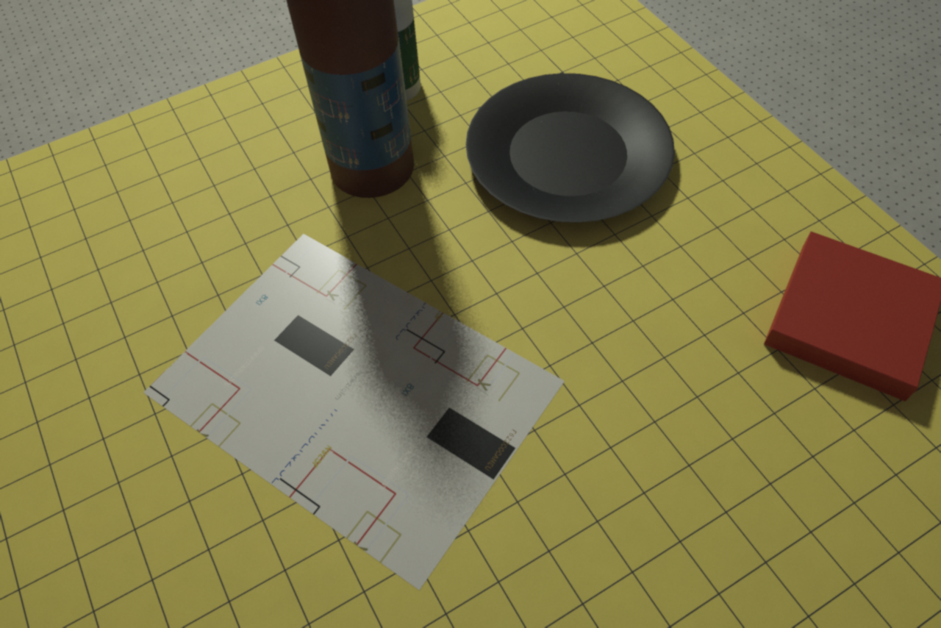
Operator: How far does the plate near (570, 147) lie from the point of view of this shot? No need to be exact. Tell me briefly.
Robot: The plate near (570, 147) sits 32 inches from the camera.
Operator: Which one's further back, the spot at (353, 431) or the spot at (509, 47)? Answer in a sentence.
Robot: From the camera's viewpoint, the farther of the spot at (353, 431) and the spot at (509, 47) is the spot at (509, 47).
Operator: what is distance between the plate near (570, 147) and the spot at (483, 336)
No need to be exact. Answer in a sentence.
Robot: A string stretched from the plate near (570, 147) to the spot at (483, 336) would measure 10 inches.
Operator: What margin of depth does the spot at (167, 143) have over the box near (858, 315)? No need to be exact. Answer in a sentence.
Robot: The spot at (167, 143) is farther from the camera than the box near (858, 315) by 7 inches.
